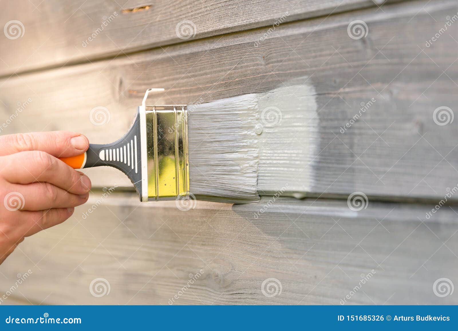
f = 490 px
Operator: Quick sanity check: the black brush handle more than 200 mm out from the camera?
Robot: Yes.
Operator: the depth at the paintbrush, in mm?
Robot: In camera coordinates, the paintbrush has a depth of 361 mm.
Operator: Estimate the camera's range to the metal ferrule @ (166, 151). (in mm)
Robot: The metal ferrule @ (166, 151) has a depth from the camera of 357 mm.
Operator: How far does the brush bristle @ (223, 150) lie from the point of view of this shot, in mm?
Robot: Relative to the camera, the brush bristle @ (223, 150) sits at a depth of 358 mm.
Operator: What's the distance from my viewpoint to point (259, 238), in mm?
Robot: The distance between the camera and point (259, 238) comes out to 376 mm.
